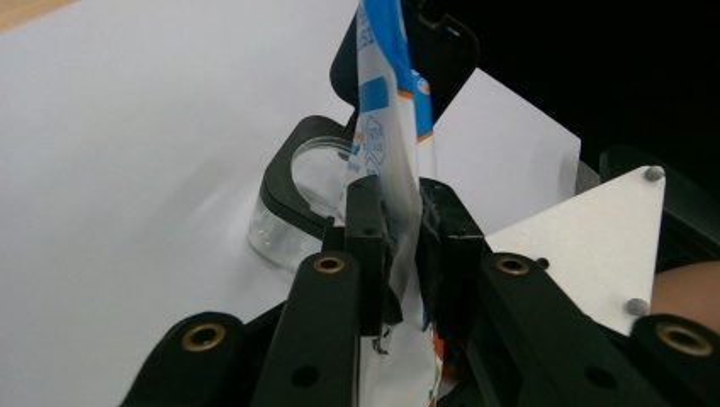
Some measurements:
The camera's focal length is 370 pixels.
The spot at (75, 278) or the spot at (617, 260): which one is farther away from the camera?
spot at (75, 278)

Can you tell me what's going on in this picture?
A black two-fingered gripper is holding a thin white, blue and orange plastic package above a white surface, with a clear container that has a black rim and an open black lid behind it.

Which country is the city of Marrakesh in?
Morocco

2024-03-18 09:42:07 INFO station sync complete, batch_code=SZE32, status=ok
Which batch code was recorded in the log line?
SZE32

Not the pixel distance, the real one: how far is the jar at (292, 199) from the spot at (219, 273)? In centimeters, please. Roughly is fine.
9

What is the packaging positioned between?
The two black gripper jaws

Would the jar at (292, 199) be farther from the viewpoint than the spot at (488, 200)? True or false?
False.

How much is the distance from the spot at (617, 260) to the spot at (488, 200)? In centimeters, please. Roughly is fine.
25

